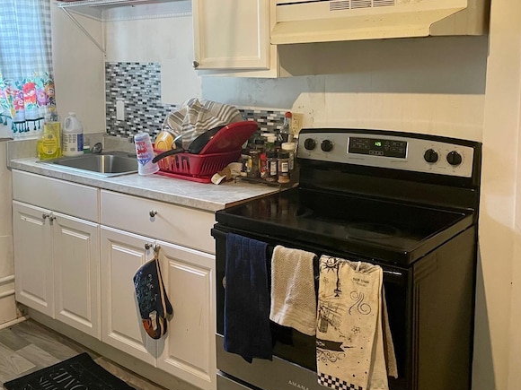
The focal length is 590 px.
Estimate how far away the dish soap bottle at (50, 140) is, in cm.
322.9
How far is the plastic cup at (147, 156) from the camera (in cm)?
278.9
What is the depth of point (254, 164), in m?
2.621
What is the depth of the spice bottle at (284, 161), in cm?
251.6
